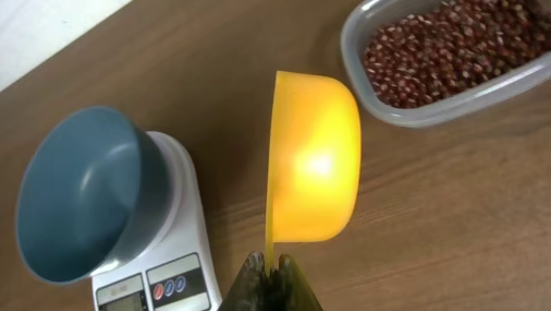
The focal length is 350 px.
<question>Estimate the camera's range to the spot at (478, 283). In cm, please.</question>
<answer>27 centimetres</answer>
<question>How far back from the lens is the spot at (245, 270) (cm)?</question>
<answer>8 centimetres</answer>
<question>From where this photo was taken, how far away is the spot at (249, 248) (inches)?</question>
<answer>14 inches</answer>
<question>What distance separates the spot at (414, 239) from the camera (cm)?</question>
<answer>29 centimetres</answer>
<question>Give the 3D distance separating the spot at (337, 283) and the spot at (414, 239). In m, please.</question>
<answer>0.08 metres</answer>
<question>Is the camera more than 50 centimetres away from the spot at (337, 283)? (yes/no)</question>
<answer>no</answer>
